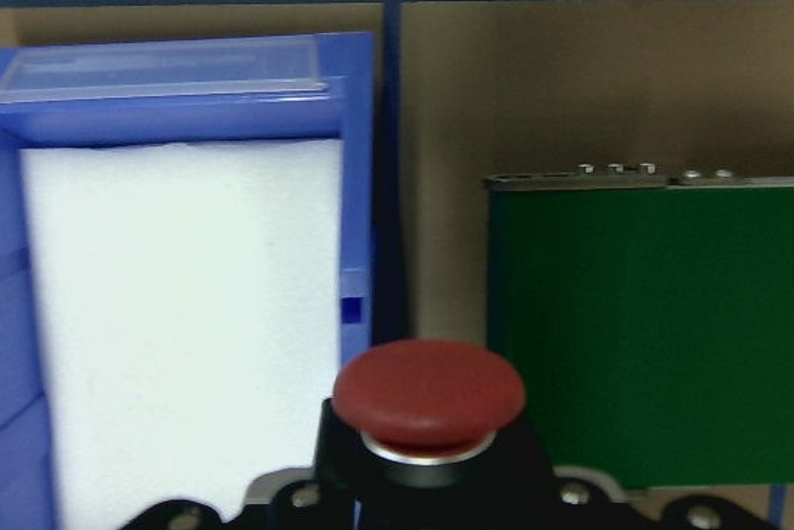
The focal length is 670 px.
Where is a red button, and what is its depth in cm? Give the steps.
Location: (422, 395)
Opposite edges: (334, 390), (525, 402)
Span in pixels = sqrt((525 - 334)**2 + (402 - 390)**2) = 191 px
Physical span ~ 4.0 cm
Distance = focal length * physical span / span in pixels = 670 * 4.0 / 191 = 14.0 cm
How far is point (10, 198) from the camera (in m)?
0.339
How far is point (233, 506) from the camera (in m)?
0.364
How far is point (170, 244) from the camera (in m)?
0.346
